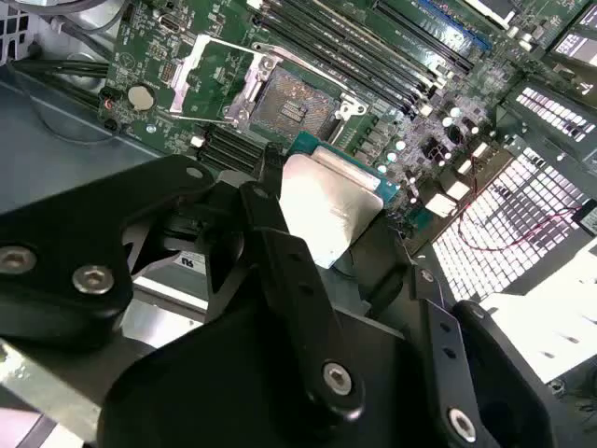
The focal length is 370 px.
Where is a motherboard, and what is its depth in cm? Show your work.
Location: (398, 83)
Edge pixels: (101, 119), (495, 119)
Size in pixels = 495 - 101 = 394 px
True size ≈ 33.1 cm
Depth = focal length · true size / size in pixels = 370 · 33.1 / 394 = 31.1 cm
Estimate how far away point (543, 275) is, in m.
0.22
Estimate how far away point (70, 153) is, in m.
0.27
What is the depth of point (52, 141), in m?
0.27
